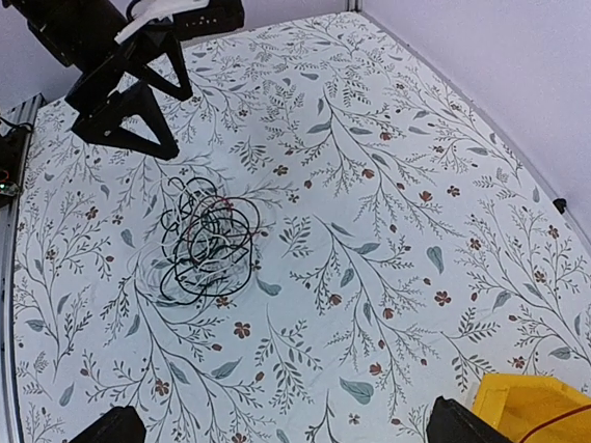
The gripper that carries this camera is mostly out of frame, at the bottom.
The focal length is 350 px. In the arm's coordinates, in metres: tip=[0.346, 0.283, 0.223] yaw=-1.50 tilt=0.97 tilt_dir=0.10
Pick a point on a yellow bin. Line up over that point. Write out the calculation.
Yellow bin: at (513, 404)
Spot straight below the gripper: (295, 431)
Offset right in the picture ~ 0.199 m
Offset up in the picture ~ -0.003 m
Picture right, in the arm's axes = (cos(yaw), sin(yaw)) = (cos(-1.50), sin(-1.50)) = (0.071, -0.997)
Picture up, in the arm's axes = (-sin(yaw), cos(yaw)) = (0.997, 0.071)
Move = offset right * picture right + offset up * picture up = 0.199 * (0.071, -0.997) + (-0.003) * (0.997, 0.071) = (0.011, -0.199) m
New position = tip + move = (0.346, 0.283) + (0.011, -0.199) = (0.357, 0.084) m
Distance to move = sqrt(0.011**2 + (-0.199)**2) = 0.199 m
Lined up already (within 0.02 m)? 0.199 >= 0.02, so no
